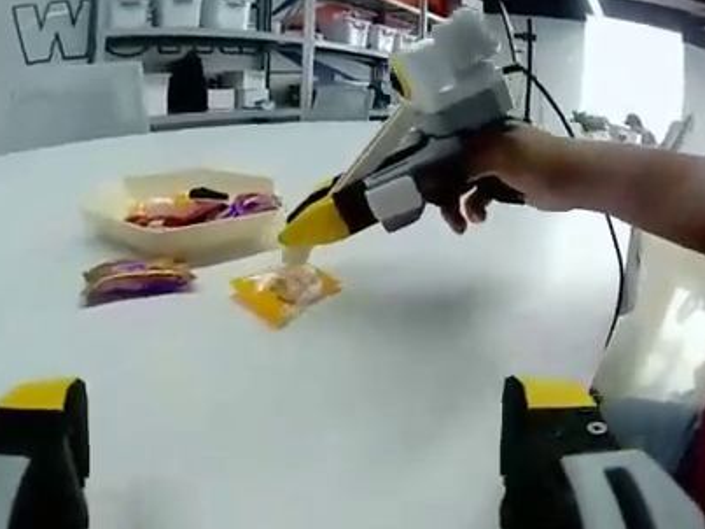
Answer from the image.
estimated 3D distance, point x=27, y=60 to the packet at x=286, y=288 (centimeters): 266.7
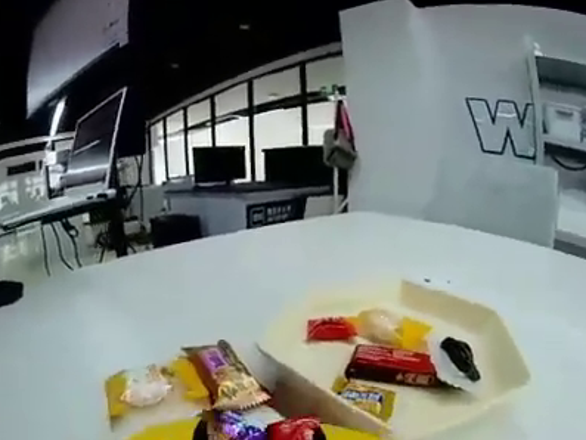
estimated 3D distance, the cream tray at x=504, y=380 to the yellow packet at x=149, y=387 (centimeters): 25.1
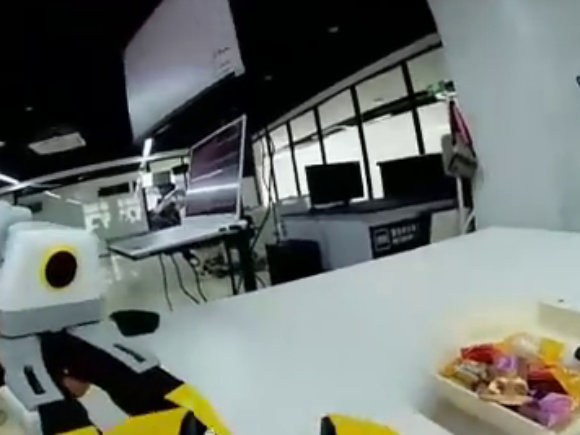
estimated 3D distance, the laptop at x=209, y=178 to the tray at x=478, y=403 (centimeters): 80.3
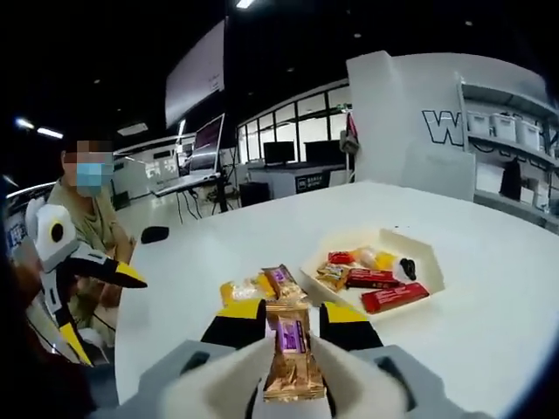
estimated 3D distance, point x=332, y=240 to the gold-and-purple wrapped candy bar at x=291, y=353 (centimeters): 24.6
